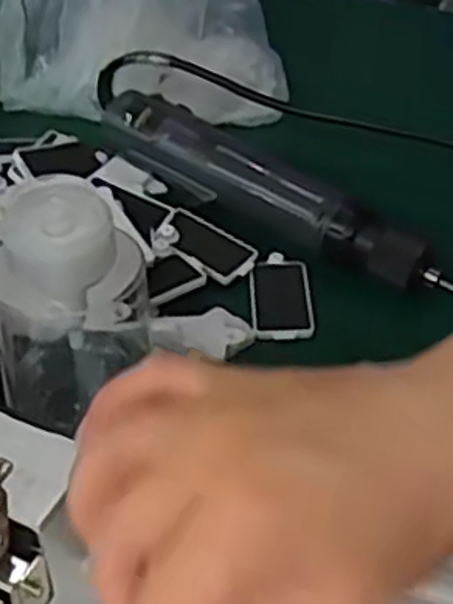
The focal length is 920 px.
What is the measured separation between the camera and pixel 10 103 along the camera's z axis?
0.66 m

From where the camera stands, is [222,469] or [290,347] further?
[290,347]

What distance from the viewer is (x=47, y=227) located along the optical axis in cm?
34.1

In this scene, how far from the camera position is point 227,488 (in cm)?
25.1

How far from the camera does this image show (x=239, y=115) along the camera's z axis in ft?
2.09

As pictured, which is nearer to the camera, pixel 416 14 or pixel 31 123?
pixel 31 123

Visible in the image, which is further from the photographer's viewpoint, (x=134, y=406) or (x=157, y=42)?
(x=157, y=42)

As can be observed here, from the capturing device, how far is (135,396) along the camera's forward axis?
29.6 cm

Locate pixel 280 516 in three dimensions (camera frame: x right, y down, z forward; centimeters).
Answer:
(1.4, 5.7, 24.5)

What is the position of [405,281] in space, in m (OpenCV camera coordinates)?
(0.098, -0.011, 0.504)

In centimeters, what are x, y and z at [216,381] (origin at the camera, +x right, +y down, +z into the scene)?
(-0.3, 2.5, 29.7)

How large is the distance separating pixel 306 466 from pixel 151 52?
0.42m

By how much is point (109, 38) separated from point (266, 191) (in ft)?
0.57

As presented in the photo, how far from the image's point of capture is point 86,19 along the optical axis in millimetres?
619

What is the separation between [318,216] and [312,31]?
35.7 centimetres

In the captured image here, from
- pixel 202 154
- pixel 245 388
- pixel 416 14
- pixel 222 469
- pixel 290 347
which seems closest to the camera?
pixel 222 469

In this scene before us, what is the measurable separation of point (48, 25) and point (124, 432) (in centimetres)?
44.2

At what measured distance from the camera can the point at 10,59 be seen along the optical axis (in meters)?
0.65

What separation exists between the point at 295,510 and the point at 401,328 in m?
0.27

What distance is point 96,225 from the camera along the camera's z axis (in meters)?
0.34

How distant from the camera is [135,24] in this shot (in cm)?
61.4

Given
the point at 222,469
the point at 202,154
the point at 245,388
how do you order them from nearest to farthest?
the point at 222,469 → the point at 245,388 → the point at 202,154

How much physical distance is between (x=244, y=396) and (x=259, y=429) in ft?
0.07
